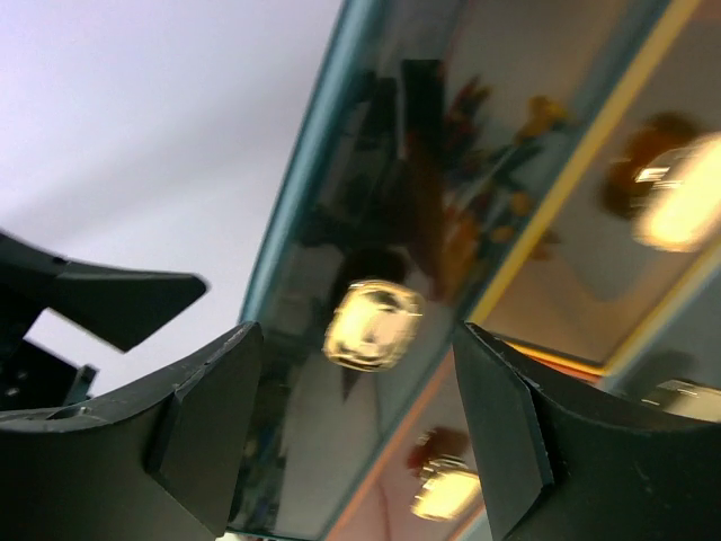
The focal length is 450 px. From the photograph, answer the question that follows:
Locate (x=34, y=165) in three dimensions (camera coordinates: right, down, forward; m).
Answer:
(-0.344, -0.111, 0.468)

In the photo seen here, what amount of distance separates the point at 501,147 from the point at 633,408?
0.097 meters

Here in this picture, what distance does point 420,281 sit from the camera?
167mm

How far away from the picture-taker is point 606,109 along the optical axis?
0.146m

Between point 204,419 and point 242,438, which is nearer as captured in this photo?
point 204,419

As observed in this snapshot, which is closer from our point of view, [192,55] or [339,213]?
[339,213]

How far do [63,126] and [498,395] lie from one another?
528mm

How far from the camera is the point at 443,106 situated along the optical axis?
137 millimetres

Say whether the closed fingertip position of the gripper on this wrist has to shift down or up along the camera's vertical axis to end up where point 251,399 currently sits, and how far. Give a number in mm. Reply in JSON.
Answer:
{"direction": "down", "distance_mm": 20}

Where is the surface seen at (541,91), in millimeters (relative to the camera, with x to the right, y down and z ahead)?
(58, -56, 139)

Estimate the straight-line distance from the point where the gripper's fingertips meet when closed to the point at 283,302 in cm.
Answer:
3.2

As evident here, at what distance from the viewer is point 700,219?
14.9 cm

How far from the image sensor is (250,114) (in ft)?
1.627

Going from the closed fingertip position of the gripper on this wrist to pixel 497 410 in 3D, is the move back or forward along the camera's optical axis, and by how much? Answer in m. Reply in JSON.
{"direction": "back", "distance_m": 0.048}

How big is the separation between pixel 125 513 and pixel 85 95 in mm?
510

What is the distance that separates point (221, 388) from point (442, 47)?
0.111 metres

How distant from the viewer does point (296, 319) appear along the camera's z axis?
16.7 centimetres

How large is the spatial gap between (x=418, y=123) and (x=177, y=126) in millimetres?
434

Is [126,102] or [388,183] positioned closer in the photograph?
[388,183]

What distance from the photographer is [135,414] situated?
0.072 meters

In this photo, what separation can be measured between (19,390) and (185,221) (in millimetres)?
341

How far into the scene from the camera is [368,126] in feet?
0.448

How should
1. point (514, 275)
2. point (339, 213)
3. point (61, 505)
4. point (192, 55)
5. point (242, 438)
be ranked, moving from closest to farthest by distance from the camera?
point (61, 505), point (242, 438), point (339, 213), point (514, 275), point (192, 55)

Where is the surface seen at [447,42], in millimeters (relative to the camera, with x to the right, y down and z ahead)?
(26, -65, 126)

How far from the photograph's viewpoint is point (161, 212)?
529 mm

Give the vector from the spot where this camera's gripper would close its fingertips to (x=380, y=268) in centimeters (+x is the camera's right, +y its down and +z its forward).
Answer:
(0.9, -2.1, 1.3)

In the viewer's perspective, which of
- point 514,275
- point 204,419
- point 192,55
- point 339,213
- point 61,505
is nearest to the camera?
point 61,505
